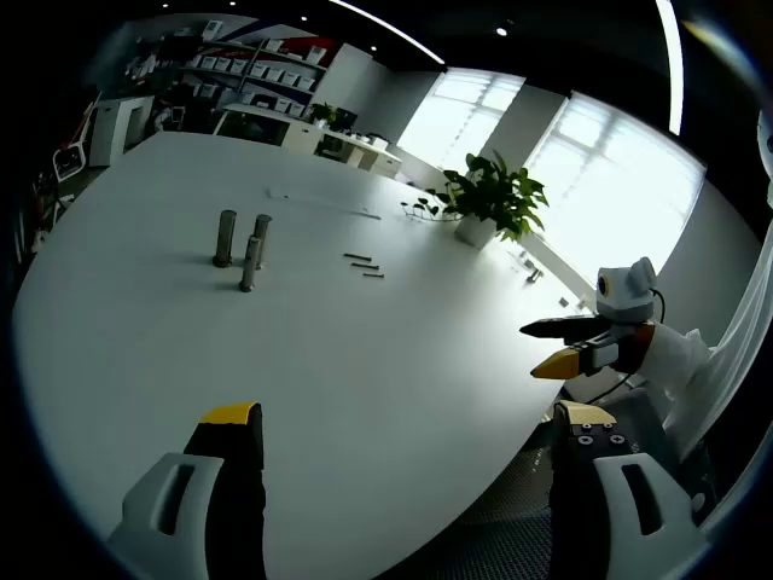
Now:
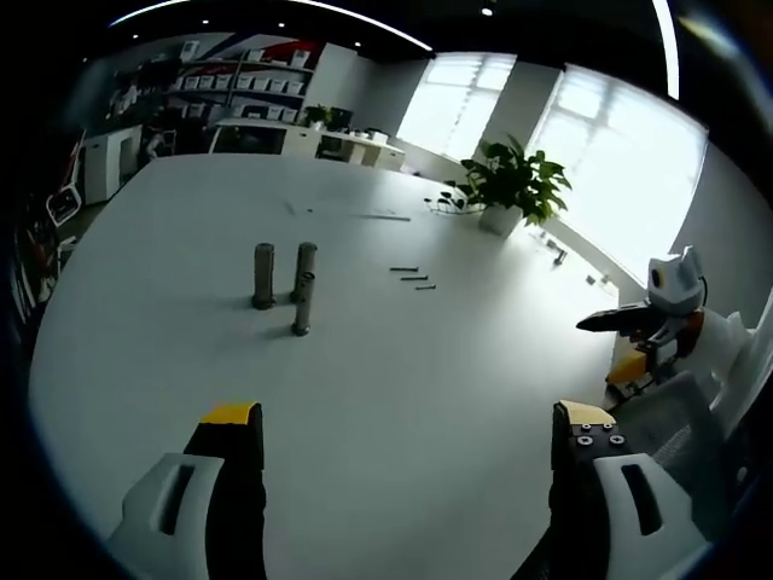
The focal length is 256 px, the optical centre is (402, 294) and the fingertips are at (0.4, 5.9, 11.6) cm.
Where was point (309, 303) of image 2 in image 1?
[254, 262]
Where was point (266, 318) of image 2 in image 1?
[220, 274]
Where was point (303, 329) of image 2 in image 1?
[248, 286]
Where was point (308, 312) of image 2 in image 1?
[252, 270]
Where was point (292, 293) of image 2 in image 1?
[246, 255]
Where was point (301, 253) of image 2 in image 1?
[257, 223]
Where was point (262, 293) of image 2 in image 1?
[222, 253]
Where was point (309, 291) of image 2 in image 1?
[254, 251]
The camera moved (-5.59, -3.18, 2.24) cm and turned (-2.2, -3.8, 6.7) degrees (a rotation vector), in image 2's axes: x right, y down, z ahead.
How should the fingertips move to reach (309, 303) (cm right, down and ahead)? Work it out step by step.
In image 1: (254, 262)
Lens distortion: too large to triangulate
Depth by eye ≈ 21.5 cm
Right of the camera ≈ -8.2 cm
Down from the camera ≈ 0.8 cm
From the fingertips = (right, down, depth) - fingertips = (-8.2, 0.8, 21.5) - (0.4, 5.9, 11.6) = (-8.6, -5.1, 9.9) cm
Between the fingers? no
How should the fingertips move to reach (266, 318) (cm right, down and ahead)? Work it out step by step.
In image 1: (220, 274)
Lens distortion: too large to triangulate
Depth by eye ≈ 23.0 cm
Right of the camera ≈ -13.6 cm
Down from the camera ≈ 2.3 cm
From the fingertips = (right, down, depth) - fingertips = (-13.6, 2.3, 23.0) - (0.4, 5.9, 11.6) = (-14.0, -3.6, 11.4) cm
Between the fingers? no
